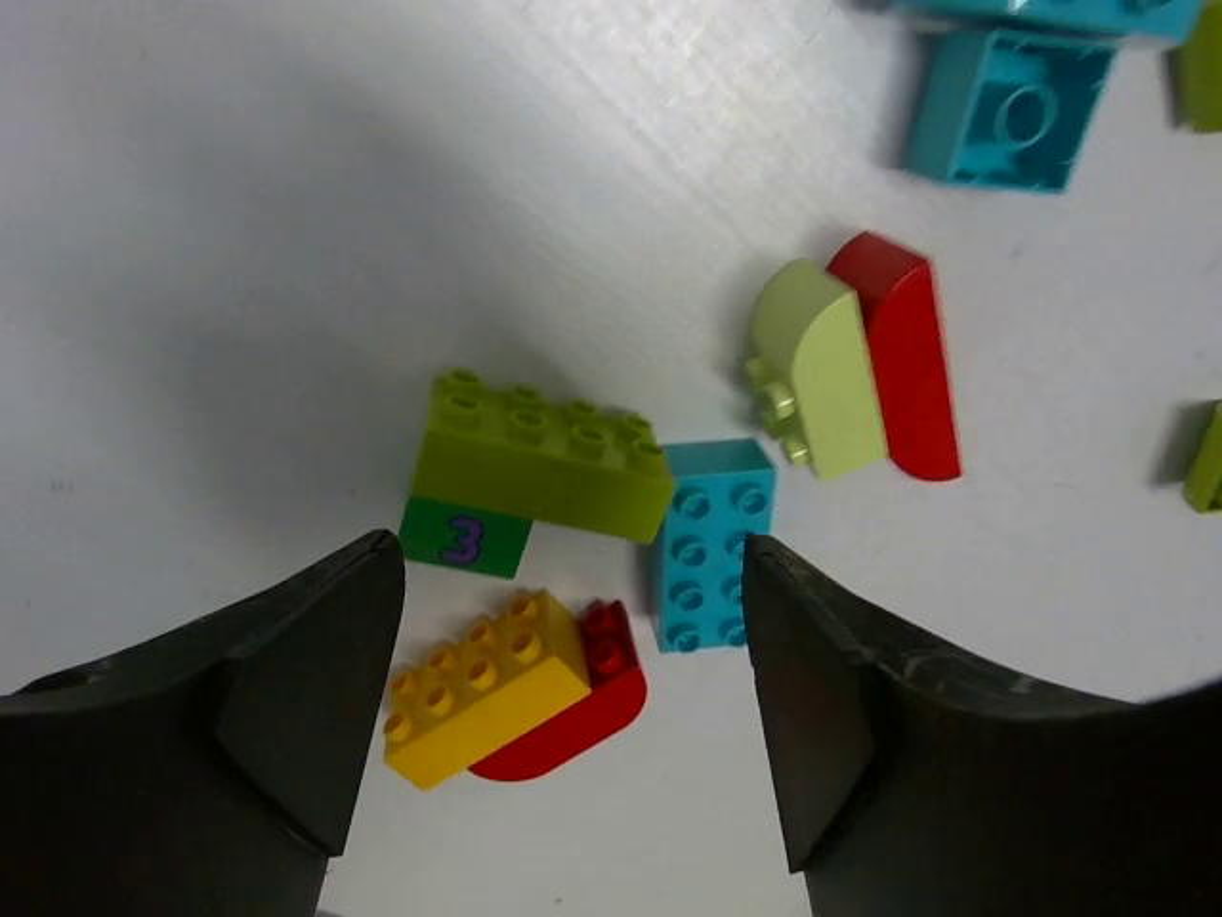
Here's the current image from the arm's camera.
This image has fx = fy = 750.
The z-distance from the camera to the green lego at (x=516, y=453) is 17.4 cm.
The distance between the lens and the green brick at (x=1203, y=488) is 24.4 cm.
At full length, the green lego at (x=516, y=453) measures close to 6.3 cm.
